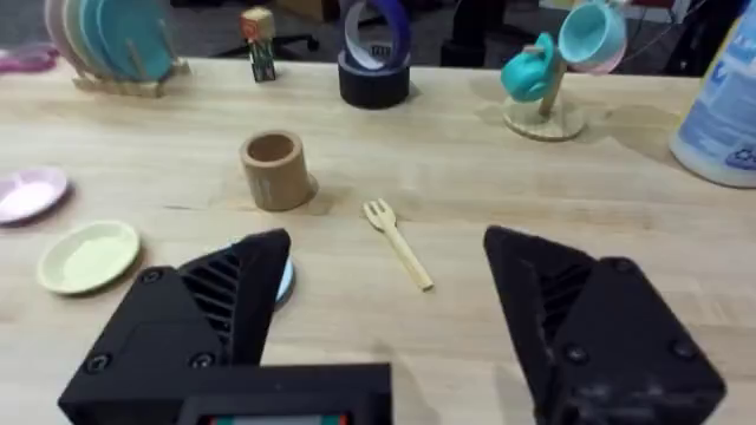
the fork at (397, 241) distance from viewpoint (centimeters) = 39.3
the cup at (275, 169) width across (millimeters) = 54
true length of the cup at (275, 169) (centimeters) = 7.8
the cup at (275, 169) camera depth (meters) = 0.389
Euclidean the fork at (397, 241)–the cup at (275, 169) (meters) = 0.127
